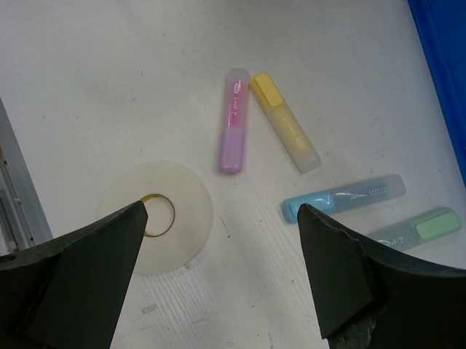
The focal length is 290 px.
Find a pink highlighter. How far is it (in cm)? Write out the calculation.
Position in the image: (234, 136)
Opposite edges: (227, 120), (245, 121)
Apparent size = sqrt((245 - 227)**2 + (121 - 120)**2) = 18 px
Physical size ~ 1.9 cm
Distance from the camera = focal length * physical size / apparent size = 290 * 1.9 / 18 = 30.6 cm
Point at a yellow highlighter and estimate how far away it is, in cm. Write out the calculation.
Position in the image: (293, 138)
Opposite edges: (255, 75), (312, 168)
Apparent size = sqrt((312 - 255)**2 + (168 - 75)**2) = 109 px
Physical size ~ 11.5 cm
Distance from the camera = focal length * physical size / apparent size = 290 * 11.5 / 109 = 30.6 cm
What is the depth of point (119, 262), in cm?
11.9
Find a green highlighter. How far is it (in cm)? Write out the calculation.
Position in the image: (421, 229)
Opposite edges: (411, 219), (420, 243)
Apparent size = sqrt((420 - 411)**2 + (243 - 219)**2) = 26 px
Physical size ~ 2.4 cm
Distance from the camera = focal length * physical size / apparent size = 290 * 2.4 / 26 = 26.8 cm
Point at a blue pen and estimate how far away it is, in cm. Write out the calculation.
Position in the image: (340, 199)
Opposite edges: (283, 212), (403, 183)
Apparent size = sqrt((403 - 283)**2 + (212 - 183)**2) = 123 px
Physical size ~ 12.0 cm
Distance from the camera = focal length * physical size / apparent size = 290 * 12.0 / 123 = 28.3 cm
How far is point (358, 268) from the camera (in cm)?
8.1
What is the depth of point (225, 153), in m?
0.280
